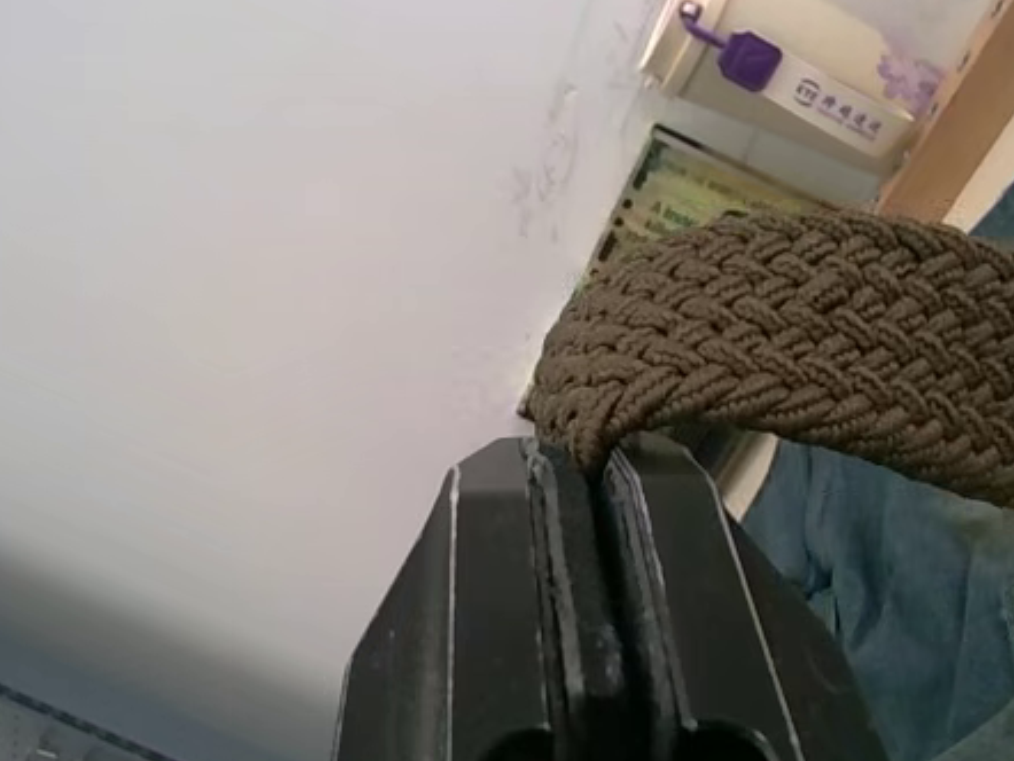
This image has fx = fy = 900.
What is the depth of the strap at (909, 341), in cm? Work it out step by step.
True span: about 2.5 cm
Opposite edges: (892, 469), (925, 226)
Apparent span = sqrt((925 - 892)^2 + (469 - 226)^2) = 245 px
Distance = focal length * true span / apparent span = 900 * 2.5 / 245 = 9.2 cm
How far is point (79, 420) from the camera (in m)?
0.844
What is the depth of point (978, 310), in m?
0.088
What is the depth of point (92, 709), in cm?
93.6
